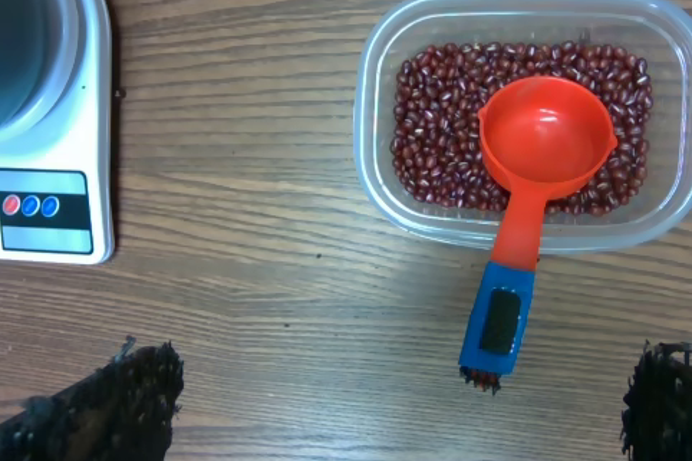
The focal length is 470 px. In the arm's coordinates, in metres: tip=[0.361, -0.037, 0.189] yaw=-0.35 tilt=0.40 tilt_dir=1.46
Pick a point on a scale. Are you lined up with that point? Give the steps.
Scale: at (32, 170)
Spot straight below the gripper: (442, 246)
Offset right in the picture ~ -0.265 m
Offset up in the picture ~ 0.047 m
Picture right, in the arm's axes = (cos(yaw), sin(yaw)) = (cos(-0.35), sin(-0.35)) = (0.939, -0.343)
Picture up, in the arm's axes = (-sin(yaw), cos(yaw)) = (0.343, 0.939)
Move = offset right * picture right + offset up * picture up = -0.265 * (0.939, -0.343) + 0.047 * (0.343, 0.939) = (-0.233, 0.135) m
Target = tip + move = (0.361, -0.037) + (-0.233, 0.135) = (0.128, 0.098) m
Distance to move = sqrt((-0.233)**2 + 0.135**2) = 0.269 m
Lined up (within 0.02 m)? 0.269 >= 0.02, so no
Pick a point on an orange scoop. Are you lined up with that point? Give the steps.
Orange scoop: at (549, 141)
Spot straight below the gripper: (442, 246)
Offset right in the picture ~ 0.057 m
Offset up in the picture ~ 0.062 m
Picture right, in the arm's axes = (cos(yaw), sin(yaw)) = (cos(-0.35), sin(-0.35)) = (0.939, -0.343)
Picture up, in the arm's axes = (-sin(yaw), cos(yaw)) = (0.343, 0.939)
Move = offset right * picture right + offset up * picture up = 0.057 * (0.939, -0.343) + 0.062 * (0.343, 0.939) = (0.075, 0.039) m
Target = tip + move = (0.361, -0.037) + (0.075, 0.039) = (0.436, 0.002) m
Distance to move = sqrt(0.075**2 + 0.039**2) = 0.085 m
Lined up (within 0.02 m)? 0.085 >= 0.02, so no
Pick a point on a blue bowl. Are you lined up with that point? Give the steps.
Blue bowl: at (0, 42)
Spot straight below the gripper: (442, 246)
Offset right in the picture ~ -0.220 m
Offset up in the picture ~ 0.109 m
Picture right, in the arm's axes = (cos(yaw), sin(yaw)) = (cos(-0.35), sin(-0.35)) = (0.939, -0.343)
Picture up, in the arm's axes = (-sin(yaw), cos(yaw)) = (0.343, 0.939)
Move = offset right * picture right + offset up * picture up = -0.220 * (0.939, -0.343) + 0.109 * (0.343, 0.939) = (-0.169, 0.178) m
Target = tip + move = (0.361, -0.037) + (-0.169, 0.178) = (0.192, 0.141) m
Distance to move = sqrt((-0.169)**2 + 0.178**2) = 0.245 m
Lined up (within 0.02 m)? 0.245 >= 0.02, so no
